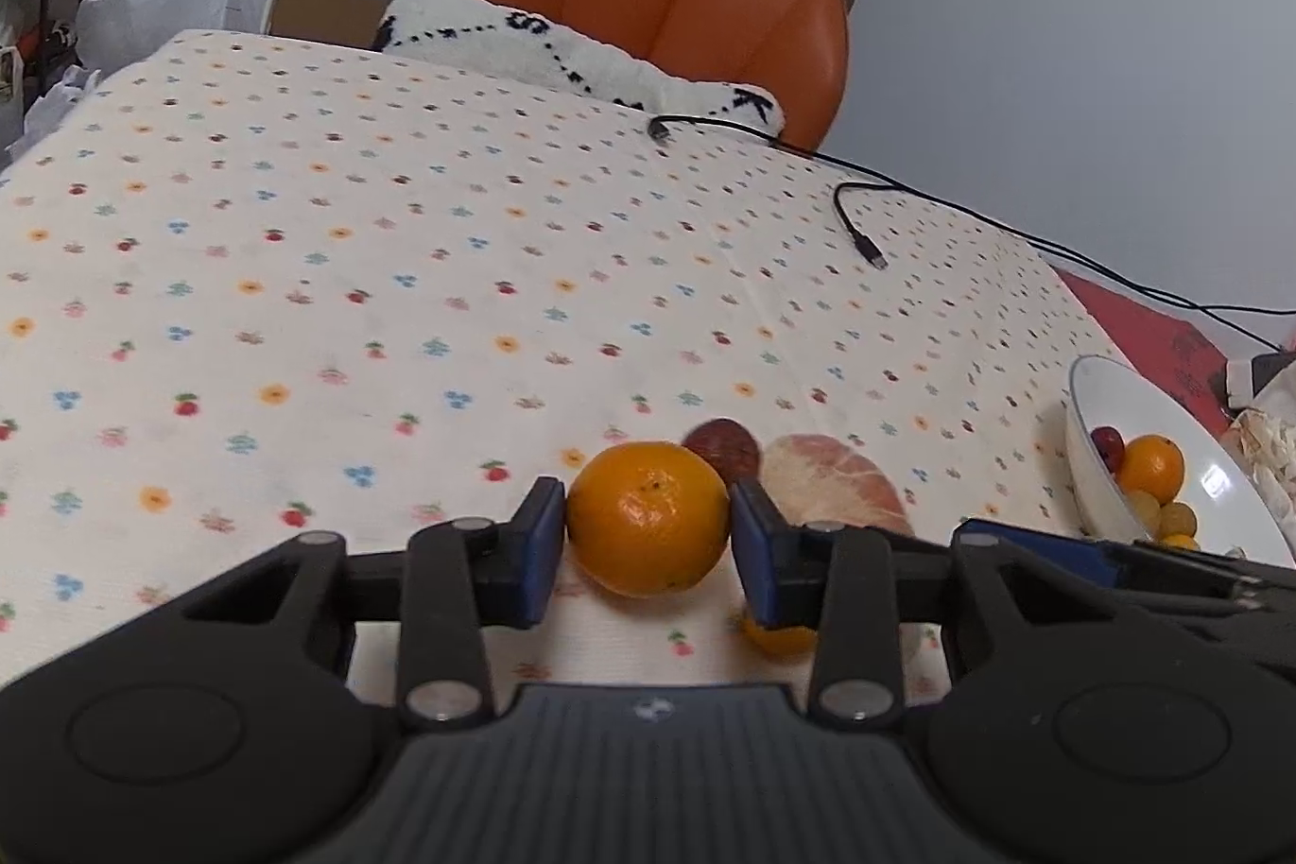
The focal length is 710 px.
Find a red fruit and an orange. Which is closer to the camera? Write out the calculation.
Red fruit: pixel (1117, 445), depth ≈ 29.4 cm
Orange: pixel (649, 513), depth ≈ 14.3 cm
Compare the depths: 14.3 < 29.4
Closer to the camera: orange
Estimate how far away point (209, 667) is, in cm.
5.6
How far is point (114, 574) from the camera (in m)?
0.116
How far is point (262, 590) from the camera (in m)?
0.083
